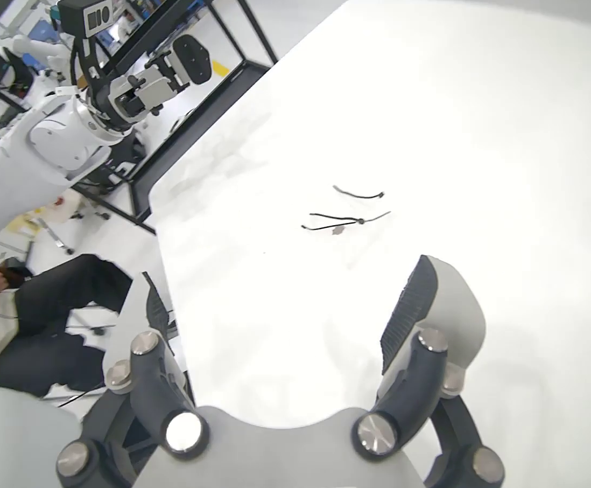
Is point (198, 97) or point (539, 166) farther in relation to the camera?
point (198, 97)

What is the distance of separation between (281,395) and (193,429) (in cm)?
20.9

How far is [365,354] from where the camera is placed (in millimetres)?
222

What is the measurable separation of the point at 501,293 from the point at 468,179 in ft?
0.363

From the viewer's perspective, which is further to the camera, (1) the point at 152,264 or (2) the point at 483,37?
(1) the point at 152,264

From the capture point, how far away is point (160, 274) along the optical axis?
1272 mm

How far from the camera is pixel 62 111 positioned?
13.21 inches

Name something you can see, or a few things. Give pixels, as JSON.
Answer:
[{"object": "zip ties", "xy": [349, 220]}]

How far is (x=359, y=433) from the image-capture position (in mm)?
58

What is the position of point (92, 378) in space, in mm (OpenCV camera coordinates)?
(-585, 390, 708)

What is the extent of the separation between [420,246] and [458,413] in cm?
17.9

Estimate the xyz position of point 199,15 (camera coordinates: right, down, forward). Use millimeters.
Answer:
(-1284, -3009, 3258)

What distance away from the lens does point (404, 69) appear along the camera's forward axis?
349 millimetres

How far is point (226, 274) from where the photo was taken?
13.29 inches

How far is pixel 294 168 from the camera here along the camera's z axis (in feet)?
1.185

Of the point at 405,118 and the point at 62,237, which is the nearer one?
the point at 405,118

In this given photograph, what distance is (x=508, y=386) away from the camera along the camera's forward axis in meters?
0.171

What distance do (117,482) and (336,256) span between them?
23.6 cm
